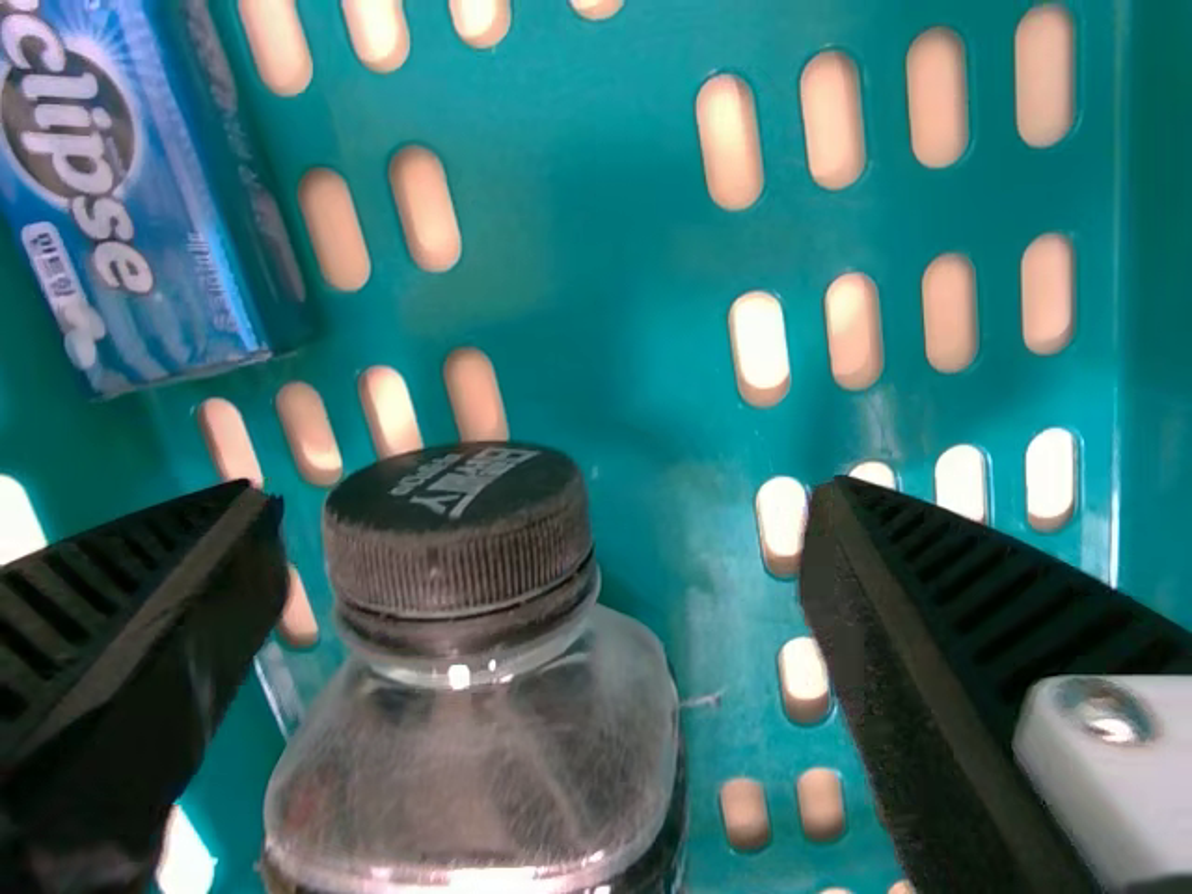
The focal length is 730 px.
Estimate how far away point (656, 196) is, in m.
0.13
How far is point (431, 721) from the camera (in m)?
0.10
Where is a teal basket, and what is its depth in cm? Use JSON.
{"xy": [602, 270], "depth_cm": 13.5}
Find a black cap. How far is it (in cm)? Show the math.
Location: (470, 535)
Edges: (328, 564), (589, 530)
Span in the image = sqrt((589 - 328)^2 + (564 - 530)^2) = 263 px
Actual span ≈ 3.8 cm
Distance = focal length * actual span / span in the image = 730 * 3.8 / 263 = 10.5 cm
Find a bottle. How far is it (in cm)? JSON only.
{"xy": [487, 749], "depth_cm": 9.8}
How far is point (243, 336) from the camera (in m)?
0.12
